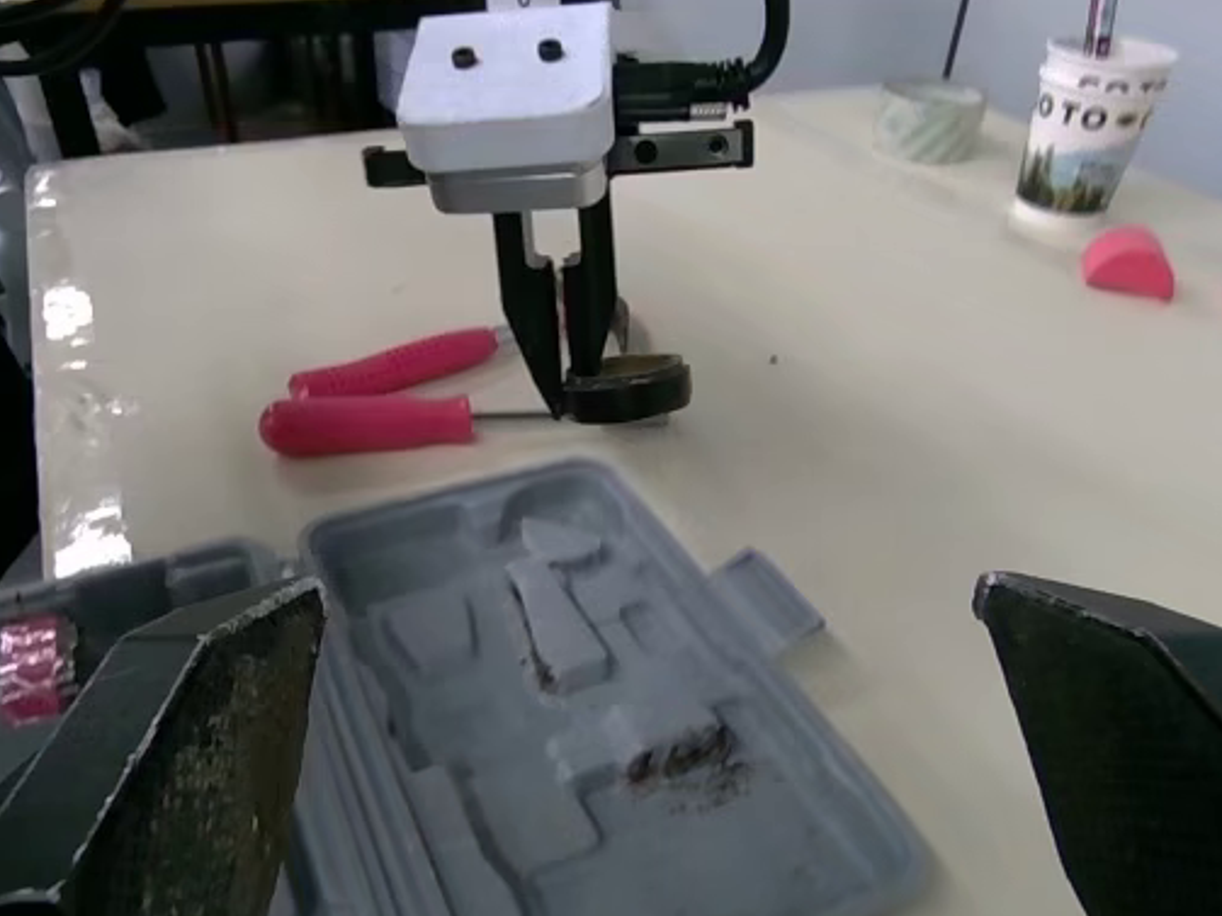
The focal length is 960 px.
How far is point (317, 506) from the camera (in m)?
0.373
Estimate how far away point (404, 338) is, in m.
0.480
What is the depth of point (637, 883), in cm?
24.4
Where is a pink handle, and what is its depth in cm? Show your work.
Position in the image: (423, 360)
Endpoints: (297, 395), (496, 340)
Apparent size = sqrt((496 - 297)^2 + (395 - 340)^2) = 206 px
Actual size ≈ 9.5 cm
Depth = focal length * actual size / apparent size = 960 * 9.5 / 206 = 44.3 cm
